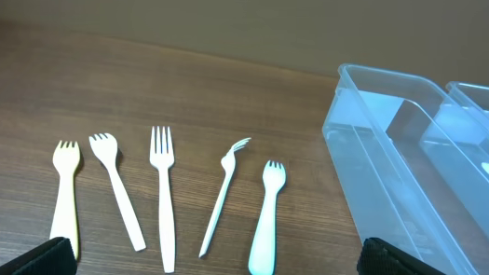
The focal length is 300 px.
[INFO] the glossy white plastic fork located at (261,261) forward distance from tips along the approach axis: 11.9 centimetres.
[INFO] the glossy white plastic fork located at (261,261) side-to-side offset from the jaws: 3.7 centimetres to the right.
